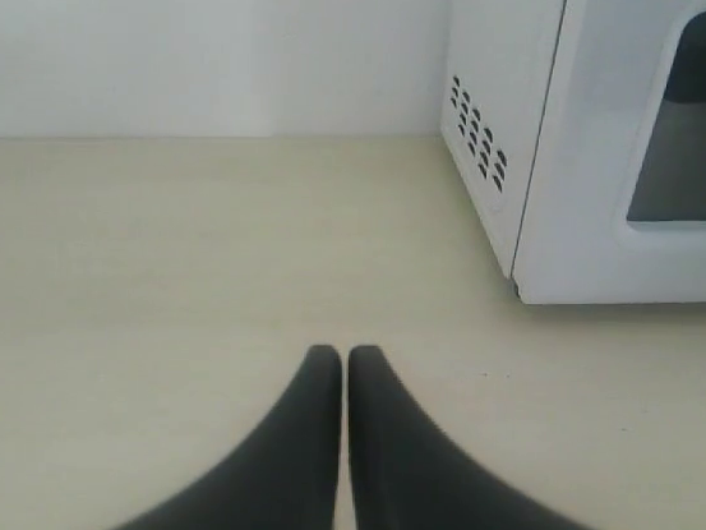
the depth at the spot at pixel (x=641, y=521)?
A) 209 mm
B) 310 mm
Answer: B
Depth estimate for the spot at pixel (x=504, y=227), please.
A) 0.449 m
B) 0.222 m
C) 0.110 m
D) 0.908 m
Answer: A
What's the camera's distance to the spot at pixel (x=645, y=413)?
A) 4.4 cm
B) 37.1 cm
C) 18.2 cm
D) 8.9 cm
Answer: B
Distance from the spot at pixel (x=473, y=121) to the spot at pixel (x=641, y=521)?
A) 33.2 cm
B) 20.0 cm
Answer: A
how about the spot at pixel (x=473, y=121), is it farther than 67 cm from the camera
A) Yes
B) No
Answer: B
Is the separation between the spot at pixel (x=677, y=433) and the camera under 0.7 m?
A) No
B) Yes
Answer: B
